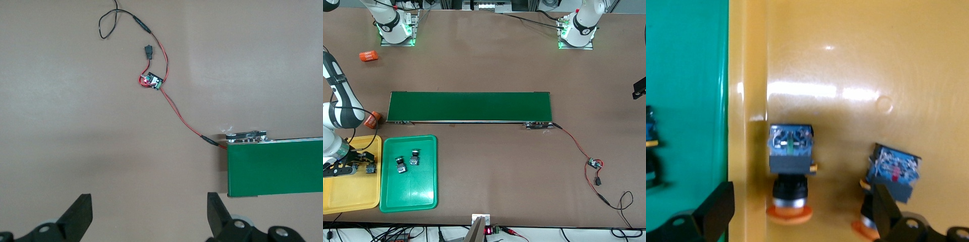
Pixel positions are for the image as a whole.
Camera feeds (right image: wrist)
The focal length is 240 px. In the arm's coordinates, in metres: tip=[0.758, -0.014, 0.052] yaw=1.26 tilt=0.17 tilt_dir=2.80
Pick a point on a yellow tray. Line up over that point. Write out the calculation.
Yellow tray: at (881, 34)
Going straight down, the gripper lands at: (807, 177)
Gap right in the picture ≈ 0.068 m
Gap up in the picture ≈ 0.125 m
Picture right, in the arm's axes = (cos(yaw), sin(yaw)) = (cos(1.26), sin(1.26)) = (0.306, 0.952)
Picture up, in the arm's axes = (-sin(yaw), cos(yaw)) = (-0.952, 0.306)
Move = gap right × picture right + gap up × picture up = 0.068 × (0.306, 0.952) + 0.125 × (-0.952, 0.306) = (-0.098, 0.103) m
Goal = tip + move = (0.758, -0.014) + (-0.098, 0.103) = (0.660, 0.089) m
Distance to move = √((-0.098)² + 0.103²) = 0.142 m
Lined up to begin with (within 0.02 m)? 0.142 ≥ 0.02, so no
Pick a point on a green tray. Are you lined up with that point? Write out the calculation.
Green tray: at (678, 46)
Going straight down, the gripper lands at: (807, 177)
Gap right in the picture ≈ -0.119 m
Gap up in the picture ≈ 0.115 m
Picture right, in the arm's axes = (cos(yaw), sin(yaw)) = (cos(1.26), sin(1.26)) = (0.306, 0.952)
Picture up, in the arm's axes = (-sin(yaw), cos(yaw)) = (-0.952, 0.306)
Move = gap right × picture right + gap up × picture up = -0.119 × (0.306, 0.952) + 0.115 × (-0.952, 0.306) = (-0.146, -0.078) m
Goal = tip + move = (0.758, -0.014) + (-0.146, -0.078) = (0.612, -0.092) m
Distance to move = √((-0.146)² + (-0.078)²) = 0.166 m
Lined up (within 0.02 m)? 0.166 ≥ 0.02, so no
